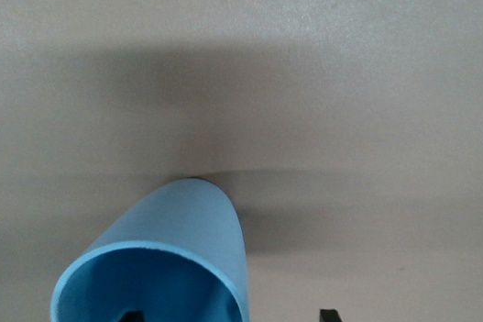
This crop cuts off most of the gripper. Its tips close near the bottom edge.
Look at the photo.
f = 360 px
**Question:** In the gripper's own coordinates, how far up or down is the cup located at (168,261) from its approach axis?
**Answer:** 0.2 in up.

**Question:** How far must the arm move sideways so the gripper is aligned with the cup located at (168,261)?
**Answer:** 1.8 in left.

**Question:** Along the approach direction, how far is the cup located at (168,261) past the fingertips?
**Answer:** 2.8 in.

